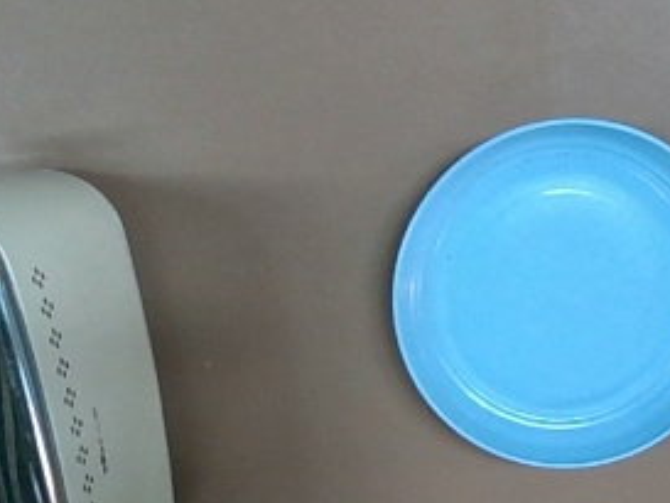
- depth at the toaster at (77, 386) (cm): 43
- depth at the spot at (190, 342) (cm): 56
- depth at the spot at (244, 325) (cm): 56
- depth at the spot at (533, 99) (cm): 53
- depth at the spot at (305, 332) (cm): 56
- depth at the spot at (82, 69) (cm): 55
